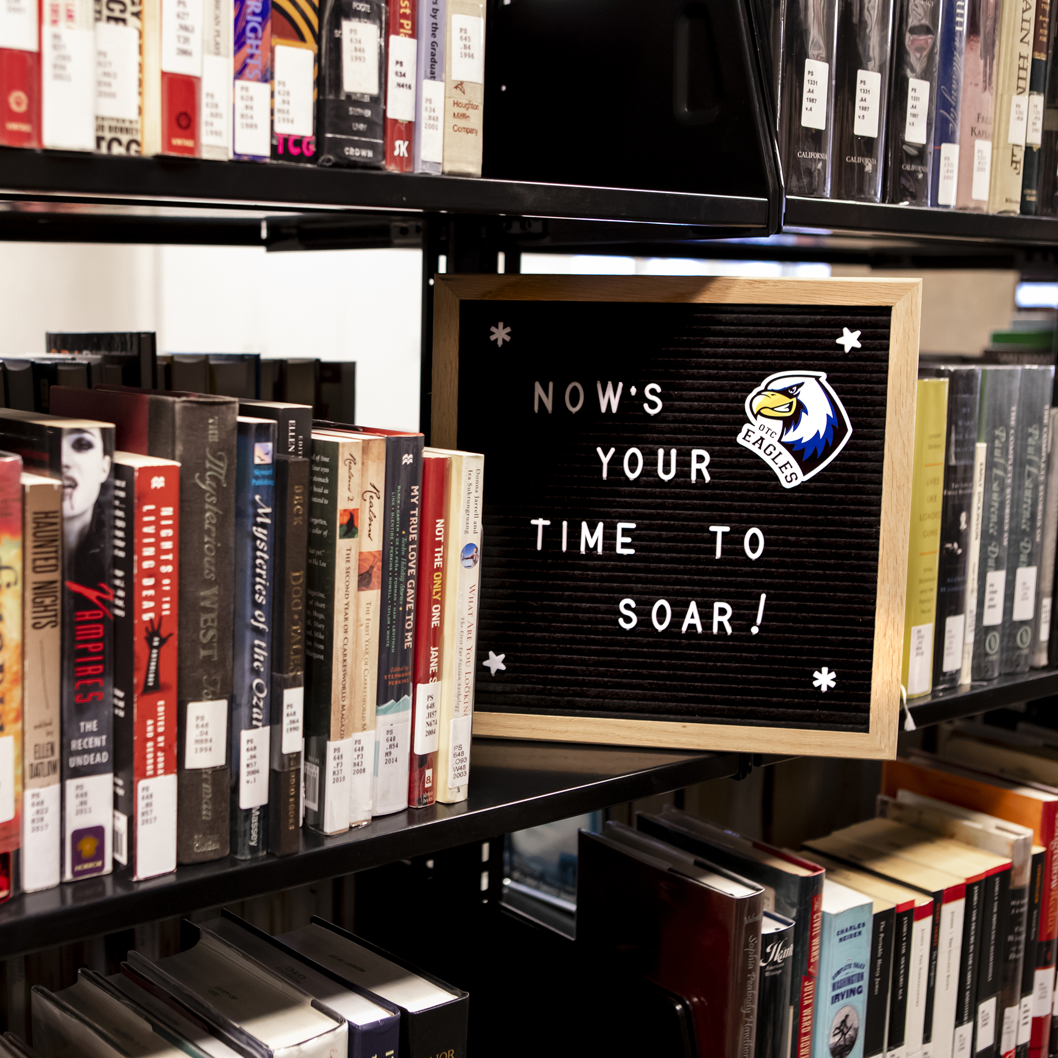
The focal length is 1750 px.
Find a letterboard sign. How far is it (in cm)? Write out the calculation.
Location: (685, 505)
Edge pixels: (566, 276), (813, 752)
Apparent span = √((813 − 566)² + (752 − 276)²) = 536 px
True span ≈ 33.9 cm
Distance from the camera = focal length × true span ÷ apparent span = 1750 × 33.9 ÷ 536 = 110.7 cm
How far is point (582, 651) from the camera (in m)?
1.128
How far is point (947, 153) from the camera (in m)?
1.189
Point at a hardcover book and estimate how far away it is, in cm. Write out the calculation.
Location: (144, 662)
Edge pixels: (144, 456), (147, 877)
Apparent span = √((147 − 144)² + (877 − 456)²) = 421 px
True span ≈ 21.5 cm
Distance from the camera = focal length × true span ÷ apparent span = 1750 × 21.5 ÷ 421 = 89.4 cm
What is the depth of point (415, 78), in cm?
97.4
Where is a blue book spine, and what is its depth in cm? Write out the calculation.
Location: (253, 638)
Edge pixels: (247, 857), (256, 419)
Apparent span = √((256 − 247)² + (857 − 419)²) = 438 px
True span ≈ 23.2 cm
Distance from the camera = focal length × true span ÷ apparent span = 1750 × 23.2 ÷ 438 = 92.7 cm
